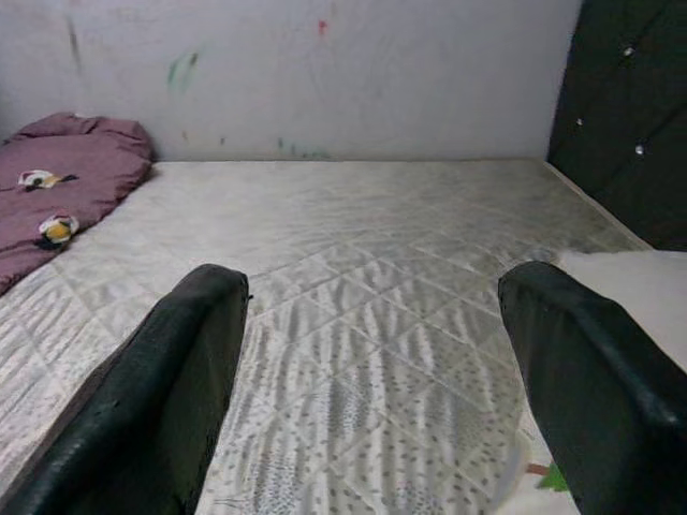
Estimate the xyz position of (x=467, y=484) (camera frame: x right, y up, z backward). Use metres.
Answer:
(0.134, -0.246, -0.467)

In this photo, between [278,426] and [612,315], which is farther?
[278,426]

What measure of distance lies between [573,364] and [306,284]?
0.726m

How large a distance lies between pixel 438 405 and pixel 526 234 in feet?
1.731

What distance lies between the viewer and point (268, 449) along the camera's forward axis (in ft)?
1.660

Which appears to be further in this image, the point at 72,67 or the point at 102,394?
the point at 72,67

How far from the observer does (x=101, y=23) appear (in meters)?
1.221

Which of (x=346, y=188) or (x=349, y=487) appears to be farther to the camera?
(x=346, y=188)

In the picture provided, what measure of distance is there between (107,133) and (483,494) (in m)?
1.328

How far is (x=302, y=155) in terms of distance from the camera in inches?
54.59

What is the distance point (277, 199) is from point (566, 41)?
893 mm

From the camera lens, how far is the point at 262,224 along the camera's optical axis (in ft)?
3.268

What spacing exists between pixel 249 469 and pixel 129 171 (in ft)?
3.188

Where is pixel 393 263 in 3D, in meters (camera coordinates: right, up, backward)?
(0.099, -0.018, -0.849)

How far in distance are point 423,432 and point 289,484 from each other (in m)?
0.166

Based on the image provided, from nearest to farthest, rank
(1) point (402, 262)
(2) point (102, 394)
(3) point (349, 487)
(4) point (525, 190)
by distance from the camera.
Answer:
(2) point (102, 394), (3) point (349, 487), (1) point (402, 262), (4) point (525, 190)

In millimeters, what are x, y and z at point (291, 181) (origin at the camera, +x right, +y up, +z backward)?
(-141, 202, -1222)

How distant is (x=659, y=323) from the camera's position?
45.5 centimetres

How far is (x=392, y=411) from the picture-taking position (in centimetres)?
55.0

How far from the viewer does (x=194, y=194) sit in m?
1.155

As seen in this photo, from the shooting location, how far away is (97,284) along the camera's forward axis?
31.76 inches

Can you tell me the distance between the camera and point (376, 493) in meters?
0.460

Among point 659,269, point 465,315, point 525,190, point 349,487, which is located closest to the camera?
point 349,487
